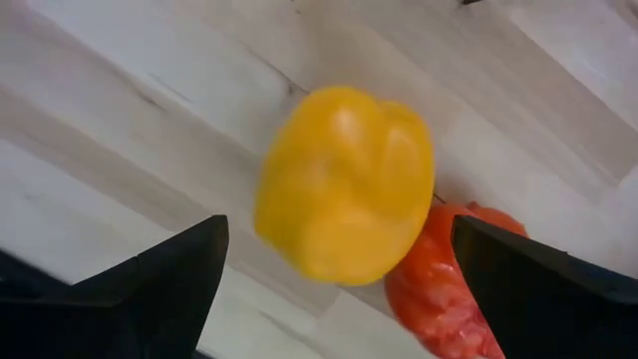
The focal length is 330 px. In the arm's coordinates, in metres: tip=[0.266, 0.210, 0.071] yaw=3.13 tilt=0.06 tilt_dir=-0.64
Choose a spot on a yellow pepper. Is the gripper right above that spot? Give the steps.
Yellow pepper: at (343, 184)
Spot straight below the gripper: (347, 211)
Offset right in the image ≈ -0.002 m
Offset up in the image ≈ 0.010 m
Image right, in the arm's axes = (cos(yaw), sin(yaw)) = (cos(3.13), sin(3.13)) = (-1.000, 0.012)
Image up, in the arm's axes = (-sin(yaw), cos(yaw)) = (-0.012, -1.000)
Move = offset right × image right + offset up × image up = -0.002 × (-1.000, 0.012) + 0.010 × (-0.012, -1.000) = (0.002, -0.010) m
New position = tip + move = (0.266, 0.210) + (0.002, -0.010) = (0.268, 0.200) m
Distance to move = √(0.002² + (-0.010)²) = 0.010 m
Lined up (within 0.02 m)? 0.010 < 0.02, so yes
